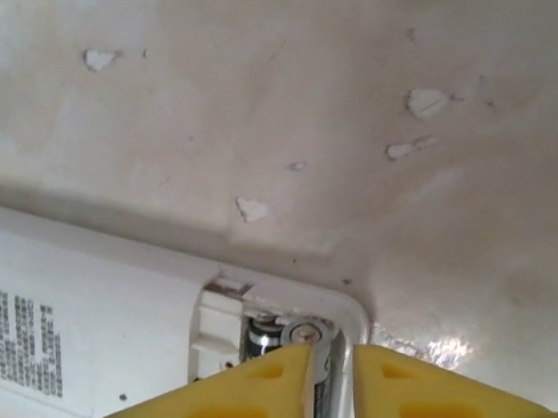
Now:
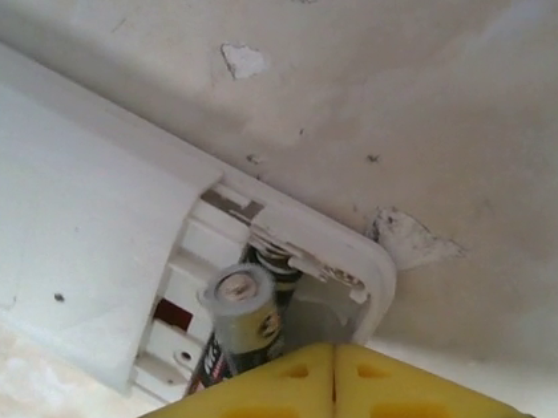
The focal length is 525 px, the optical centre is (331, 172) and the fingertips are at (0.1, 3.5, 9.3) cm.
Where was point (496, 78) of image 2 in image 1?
[431, 224]
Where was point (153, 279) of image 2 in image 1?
[182, 360]
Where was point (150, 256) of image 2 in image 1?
[176, 343]
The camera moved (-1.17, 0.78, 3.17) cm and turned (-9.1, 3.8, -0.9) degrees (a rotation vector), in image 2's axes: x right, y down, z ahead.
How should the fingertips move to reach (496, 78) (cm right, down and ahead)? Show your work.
Match in image 1: (431, 224)
Lens distortion: small
Without the rotation = (431, 224) rotated by (9.1, -3.8, 0.9) degrees = (395, 142)
Disparity in x = 395 − 496 = -101 px
Pixels from centre = 395 − 331 = 64 px
Depth = (focal length × move right − pixels from centre × move ahead) ÷ disparity = (525 × (-1.17) − 64 × 3.17) ÷ (-101) = (-614.25 − 202.88) ÷ (-101) = -817.13 ÷ (-101) = 8.1 cm
Right of the camera = (x − centre x) × depth ÷ focal length = (496 − 331) × 8.1 ÷ 525 = 2.5 cm
Down from the camera = (y − centre y) × depth ÷ focal length = (78 − 172) × 8.1 ÷ 525 = -1.5 cm
From the fingertips = (right, down, depth) − fingertips = (2.5, -1.5, 8.1) − (0.1, 3.5, 9.3) = (2.4, -5.0, -1.2) cm
Is that point where the fingertips would close? no
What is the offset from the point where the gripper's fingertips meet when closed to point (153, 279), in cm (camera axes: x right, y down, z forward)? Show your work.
Match in image 1: (182, 360)
Lens distortion: small
Without the rotation = (182, 360) rotated by (9.1, -3.8, 0.9) degrees = (149, 271)
Disparity in y = 271 − 279 = -8 px, too small to triangulate
Depth ≈ 8.9 cm
Right of the camera = (x − centre x) × depth ÷ focal length = (153 − 331) × 8.9 ÷ 525 = -3.0 cm
Down from the camera = (y − centre y) × depth ÷ focal length = (279 − 172) × 8.9 ÷ 525 = 1.8 cm
From the fingertips = (right, down, depth) − fingertips = (-3.0, 1.8, 8.9) − (0.1, 3.5, 9.3) = (-3.1, -1.7, -0.4) cm
Is that point where the fingertips would close? maybe
